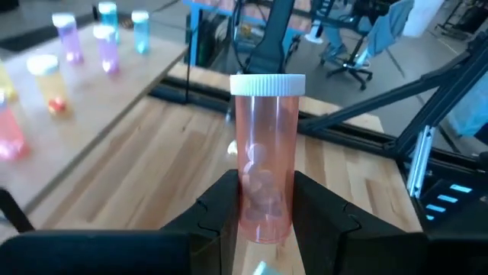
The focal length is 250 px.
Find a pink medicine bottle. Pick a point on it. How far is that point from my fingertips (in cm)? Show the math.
Where the fingertips would meet: at (268, 182), depth ≈ 11.0 cm
Pink medicine bottle: at (265, 156), depth ≈ 8.8 cm
Ahead = object depth - fingertip depth = 8.8 - 11.0 = -2.2 cm
Right of the fingertips ≈ -0.3 cm
Down from the fingertips ≈ -1.3 cm
Distance = √(ahead² + right² + down²) = √((-2.2)² + (-0.3)² + (-1.3)²) = 2.6 cm
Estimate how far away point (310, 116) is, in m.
0.614
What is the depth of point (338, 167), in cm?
52.9
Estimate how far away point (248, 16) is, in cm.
141.5
